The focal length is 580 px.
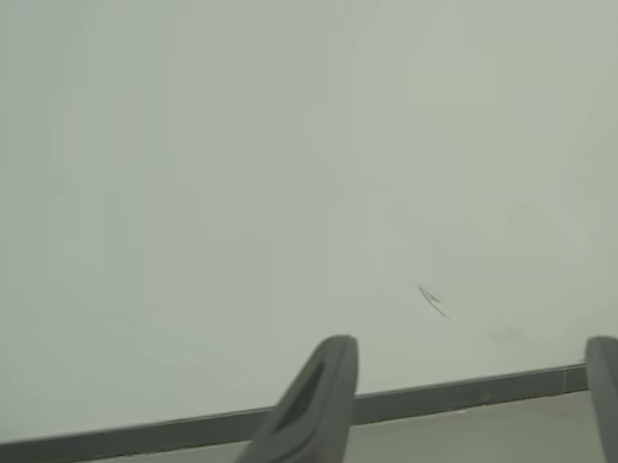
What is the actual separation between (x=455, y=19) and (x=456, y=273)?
252 millimetres

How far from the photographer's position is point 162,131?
0.55 m

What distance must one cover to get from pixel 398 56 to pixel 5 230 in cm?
38.9

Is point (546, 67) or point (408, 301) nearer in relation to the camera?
point (546, 67)

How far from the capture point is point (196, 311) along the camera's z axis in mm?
642

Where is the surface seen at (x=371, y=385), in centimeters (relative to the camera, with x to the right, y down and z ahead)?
(7.1, 18.0, 67.8)

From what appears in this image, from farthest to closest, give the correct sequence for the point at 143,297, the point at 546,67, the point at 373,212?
the point at 143,297, the point at 373,212, the point at 546,67

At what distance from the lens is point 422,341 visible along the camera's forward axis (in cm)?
64.4

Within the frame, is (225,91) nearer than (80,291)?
Yes

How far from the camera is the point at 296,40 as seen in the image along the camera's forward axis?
496 millimetres

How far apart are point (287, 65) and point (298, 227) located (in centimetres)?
15.2

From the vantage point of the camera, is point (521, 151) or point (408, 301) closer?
point (521, 151)

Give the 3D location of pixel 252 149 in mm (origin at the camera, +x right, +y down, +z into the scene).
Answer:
(-46, -71, 547)

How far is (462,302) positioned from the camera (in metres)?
0.61

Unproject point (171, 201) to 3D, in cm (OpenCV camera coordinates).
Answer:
(-11.8, -2.6, 58.0)

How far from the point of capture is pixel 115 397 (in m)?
0.71

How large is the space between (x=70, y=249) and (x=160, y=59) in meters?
0.21

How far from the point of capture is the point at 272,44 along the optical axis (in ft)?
1.64

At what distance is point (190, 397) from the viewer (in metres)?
0.71

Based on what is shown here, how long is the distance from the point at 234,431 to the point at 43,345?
0.21m

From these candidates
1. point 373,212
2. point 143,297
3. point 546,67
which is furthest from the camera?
point 143,297

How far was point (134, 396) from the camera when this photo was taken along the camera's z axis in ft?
2.33

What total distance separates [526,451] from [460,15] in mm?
454
